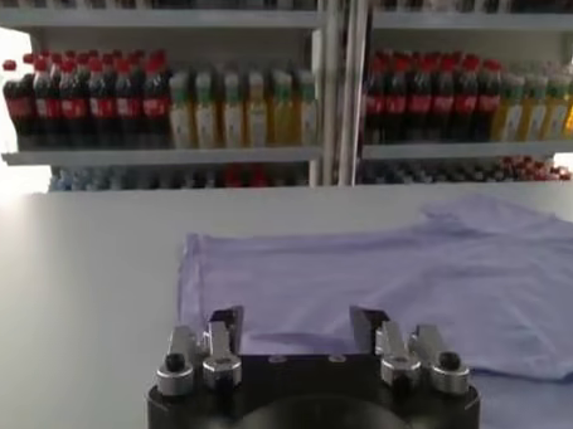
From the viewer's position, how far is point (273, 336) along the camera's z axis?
0.36 meters

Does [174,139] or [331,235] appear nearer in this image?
[331,235]

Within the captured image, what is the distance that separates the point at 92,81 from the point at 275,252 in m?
0.87

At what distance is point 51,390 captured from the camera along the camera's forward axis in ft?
0.98

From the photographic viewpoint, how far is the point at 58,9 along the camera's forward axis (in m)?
1.02

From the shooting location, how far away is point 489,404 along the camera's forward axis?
301 millimetres

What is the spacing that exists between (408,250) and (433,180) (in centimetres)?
100.5

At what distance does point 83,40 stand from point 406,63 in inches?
40.58

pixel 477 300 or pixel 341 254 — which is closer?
pixel 477 300

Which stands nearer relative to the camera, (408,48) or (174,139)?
(174,139)

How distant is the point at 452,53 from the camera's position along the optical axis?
4.603ft

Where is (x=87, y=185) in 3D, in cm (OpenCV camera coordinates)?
(-62.0, -9.0, 127.0)

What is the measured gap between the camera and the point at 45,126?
1.11m

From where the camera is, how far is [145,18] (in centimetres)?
105.2

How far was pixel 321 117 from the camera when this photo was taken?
1192mm

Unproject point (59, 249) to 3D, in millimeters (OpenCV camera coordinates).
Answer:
(-273, 42, 490)

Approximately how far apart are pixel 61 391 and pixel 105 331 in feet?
0.22
